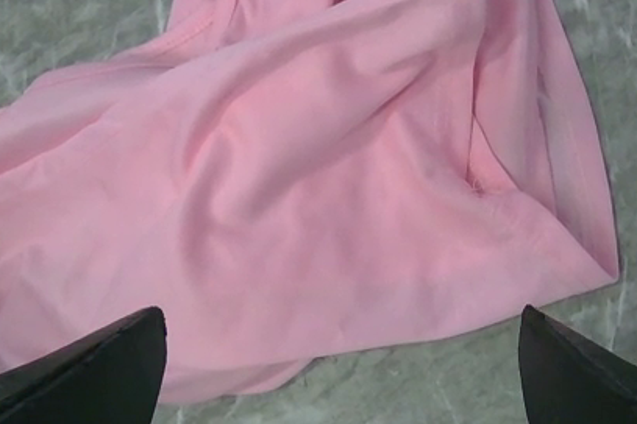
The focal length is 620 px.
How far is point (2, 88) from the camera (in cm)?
39.8
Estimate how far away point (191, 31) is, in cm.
35.3
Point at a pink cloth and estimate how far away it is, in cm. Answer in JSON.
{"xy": [345, 159], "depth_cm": 30.2}
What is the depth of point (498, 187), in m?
0.291
